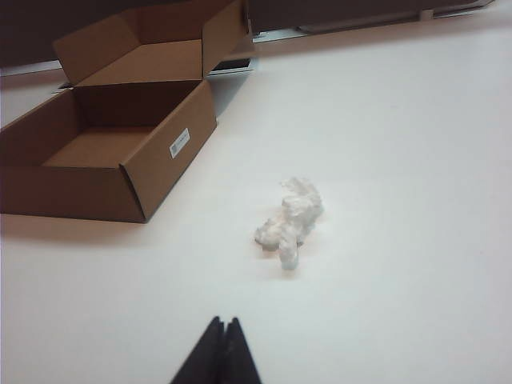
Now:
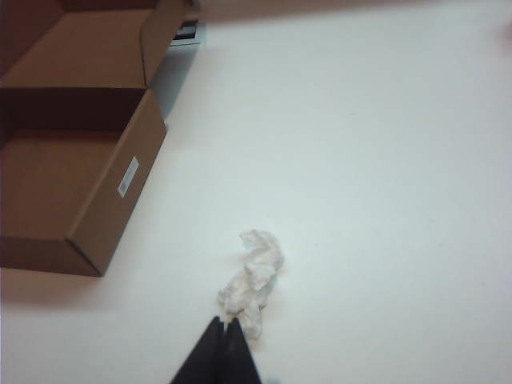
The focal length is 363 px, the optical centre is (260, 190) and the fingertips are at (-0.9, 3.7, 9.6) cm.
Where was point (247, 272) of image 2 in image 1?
[284, 206]
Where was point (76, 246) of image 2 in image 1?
[128, 175]
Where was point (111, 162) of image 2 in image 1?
[166, 121]
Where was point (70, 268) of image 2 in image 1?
[118, 209]
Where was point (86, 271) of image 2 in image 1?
[132, 214]
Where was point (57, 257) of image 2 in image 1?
[108, 193]
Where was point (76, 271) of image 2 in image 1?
[123, 215]
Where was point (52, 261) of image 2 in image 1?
[103, 200]
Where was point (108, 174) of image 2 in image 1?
[163, 130]
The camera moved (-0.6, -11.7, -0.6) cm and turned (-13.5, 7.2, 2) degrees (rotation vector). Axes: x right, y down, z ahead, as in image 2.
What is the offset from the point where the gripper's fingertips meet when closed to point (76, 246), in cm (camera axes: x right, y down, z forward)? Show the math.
Match in image 1: (128, 175)
Lens distortion: small
With the camera's turn undone = (128, 175) rotated by (13.5, -7.2, -2) degrees = (65, 89)
Shift in y = 89 - 246 = -157 px
Pixels from centre = 89 - 190 = -101 px
Depth = (focal length · move down - pixels from centre · move ahead) / shift = (363 · (-11.7) - (-101) · (-0.6)) / (-157) = (-4247.1 - 60.6) / (-157) = -4307.7 / (-157) = 27.4 cm
Right of the camera = (x - centre x) · depth / focal length = (76 - 260) · 27.4 / 363 = -13.9 cm
Down from the camera = (y - centre y) · depth / focal length = (246 - 190) · 27.4 / 363 = 4.2 cm
From the fingertips = (right, down, depth) - fingertips = (-13.9, 4.2, 27.4) - (-0.9, 3.7, 9.6) = (-13.0, 0.5, 17.8) cm
Is that point where the fingertips would close? no
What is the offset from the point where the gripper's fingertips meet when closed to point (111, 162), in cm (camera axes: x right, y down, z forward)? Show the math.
Match in image 1: (166, 121)
Lens distortion: small
With the camera's turn undone = (166, 121) rotated by (13.5, -7.2, -2) degrees = (101, 26)
Shift in y = 26 - 162 = -136 px
Pixels from centre = 26 - 190 = -164 px
Depth = (focal length · move down - pixels from centre · move ahead) / shift = (363 · (-11.7) - (-164) · (-0.6)) / (-136) = (-4247.1 - 98.4) / (-136) = -4345.5 / (-136) = 32.0 cm
Right of the camera = (x - centre x) · depth / focal length = (111 - 260) · 32.0 / 363 = -13.1 cm
Down from the camera = (y - centre y) · depth / focal length = (162 - 190) · 32.0 / 363 = -2.5 cm
From the fingertips = (right, down, depth) - fingertips = (-13.1, -2.5, 32.0) - (-0.9, 3.7, 9.6) = (-12.2, -6.2, 22.4) cm
Is that point where the fingertips would close? no
